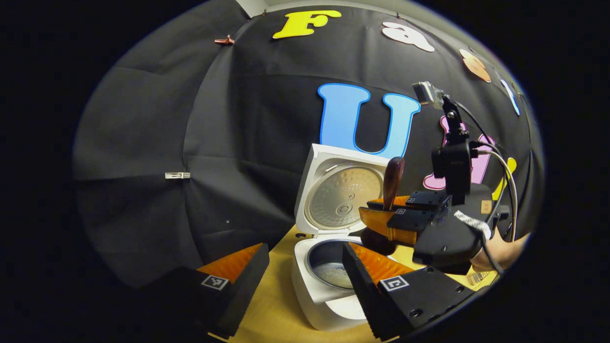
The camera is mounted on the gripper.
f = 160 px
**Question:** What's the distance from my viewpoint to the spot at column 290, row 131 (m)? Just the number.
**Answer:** 0.521

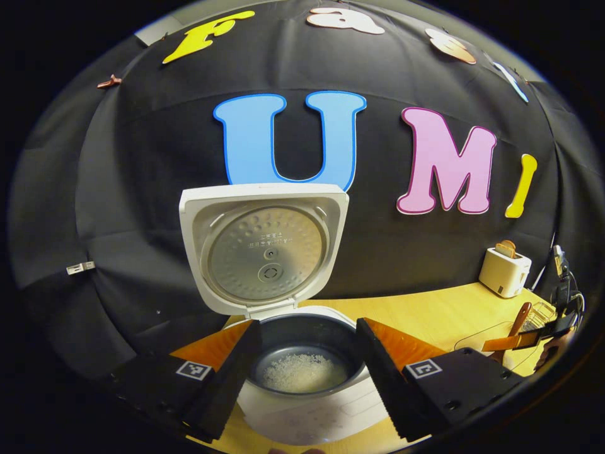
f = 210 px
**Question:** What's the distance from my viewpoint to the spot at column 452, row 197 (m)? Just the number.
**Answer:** 0.431

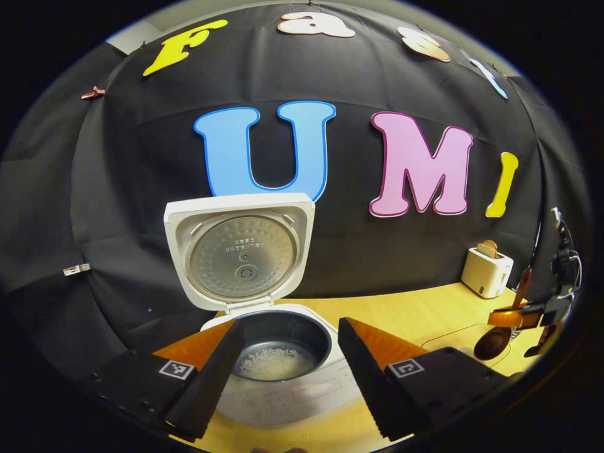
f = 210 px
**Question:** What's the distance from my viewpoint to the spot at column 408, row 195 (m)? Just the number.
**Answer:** 0.477

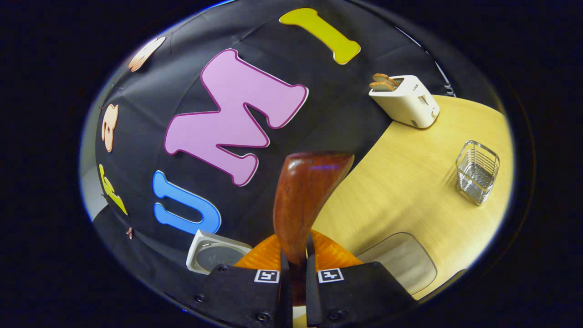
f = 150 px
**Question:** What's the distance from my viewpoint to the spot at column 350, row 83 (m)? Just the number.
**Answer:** 0.382

